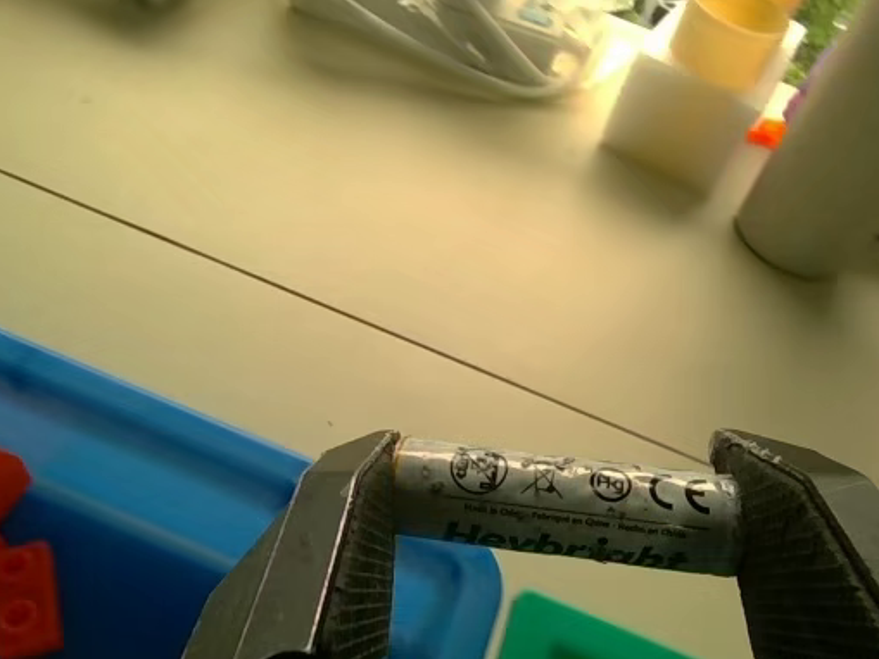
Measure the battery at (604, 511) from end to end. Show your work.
Real size: about 4.5 cm
Edge pixels: (395, 487), (737, 527)
Apparent size = sqrt((737 - 395)^2 + (527 - 487)^2) = 344 px
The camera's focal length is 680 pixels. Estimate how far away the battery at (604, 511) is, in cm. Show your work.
Depth = focal length * real size / apparent size = 680 * 4.5 / 344 = 8.9 cm
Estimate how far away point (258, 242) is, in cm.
30.3
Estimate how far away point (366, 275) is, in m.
0.307
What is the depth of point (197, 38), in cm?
39.0
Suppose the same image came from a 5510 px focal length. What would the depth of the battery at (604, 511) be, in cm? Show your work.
Depth = focal length * real size / apparent size = 5510 * 4.5 / 344 = 72.1 cm
